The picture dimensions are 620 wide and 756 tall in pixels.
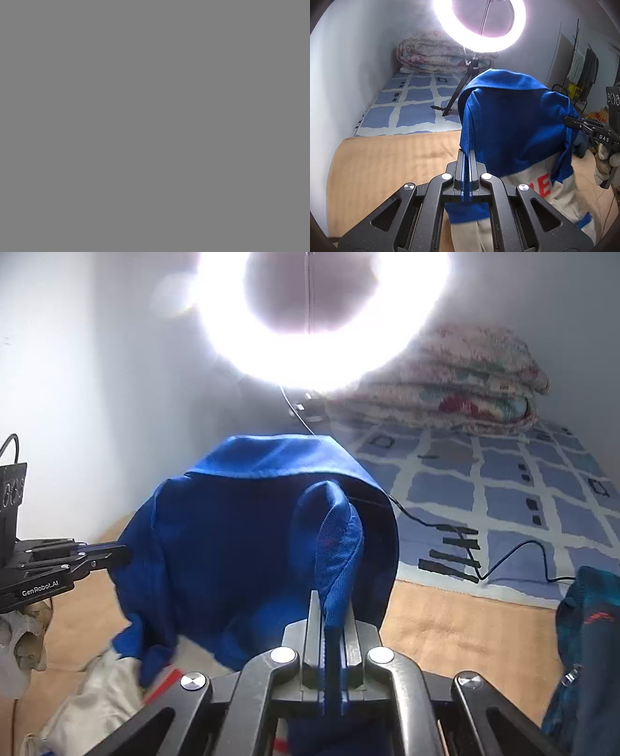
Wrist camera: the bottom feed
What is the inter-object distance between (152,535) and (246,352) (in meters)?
0.238

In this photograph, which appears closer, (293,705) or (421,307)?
(293,705)

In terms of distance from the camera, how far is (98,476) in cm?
45.2

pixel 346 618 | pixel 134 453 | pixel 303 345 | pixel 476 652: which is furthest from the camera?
pixel 134 453

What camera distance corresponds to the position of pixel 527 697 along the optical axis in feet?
0.504

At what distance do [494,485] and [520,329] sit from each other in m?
0.867

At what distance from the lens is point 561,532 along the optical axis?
1.133 ft

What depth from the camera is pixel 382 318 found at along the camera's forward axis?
0.250 meters

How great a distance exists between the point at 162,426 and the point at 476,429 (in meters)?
0.793

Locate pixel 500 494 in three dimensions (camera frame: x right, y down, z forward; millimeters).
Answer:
(353, -21, 451)

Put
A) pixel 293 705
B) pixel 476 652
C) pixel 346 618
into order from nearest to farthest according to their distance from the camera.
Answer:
pixel 293 705, pixel 346 618, pixel 476 652

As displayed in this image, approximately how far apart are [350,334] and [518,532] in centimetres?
37.4

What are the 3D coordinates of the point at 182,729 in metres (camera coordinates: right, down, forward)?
(-0.029, 0.049, 0.044)

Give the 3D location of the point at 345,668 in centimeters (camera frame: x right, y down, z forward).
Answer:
(1.0, 4.6, 7.1)

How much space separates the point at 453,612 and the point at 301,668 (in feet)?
0.793

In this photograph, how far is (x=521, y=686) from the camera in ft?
0.541

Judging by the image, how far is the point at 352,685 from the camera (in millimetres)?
67

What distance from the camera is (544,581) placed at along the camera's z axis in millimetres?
272

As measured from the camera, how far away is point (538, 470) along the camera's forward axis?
509 mm

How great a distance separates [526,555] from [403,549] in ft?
0.619

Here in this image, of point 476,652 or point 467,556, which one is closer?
point 476,652

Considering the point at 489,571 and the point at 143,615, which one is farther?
the point at 489,571

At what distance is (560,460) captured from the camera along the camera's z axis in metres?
0.538
